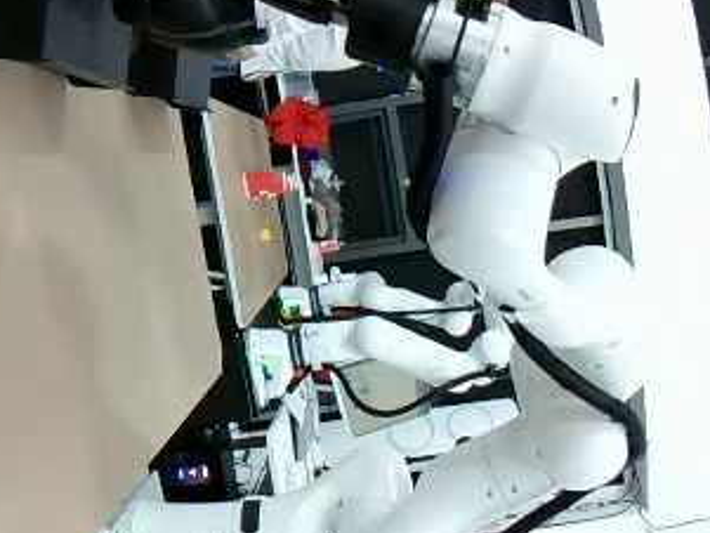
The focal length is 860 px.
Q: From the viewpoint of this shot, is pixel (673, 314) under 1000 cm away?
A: Yes
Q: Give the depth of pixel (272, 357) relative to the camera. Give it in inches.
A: 91.3 in
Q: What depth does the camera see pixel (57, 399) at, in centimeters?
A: 63.7 cm
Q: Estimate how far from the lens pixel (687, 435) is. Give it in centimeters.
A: 475.7 cm
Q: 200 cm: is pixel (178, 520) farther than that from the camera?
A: No
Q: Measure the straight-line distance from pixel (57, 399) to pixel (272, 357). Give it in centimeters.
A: 168.8 cm
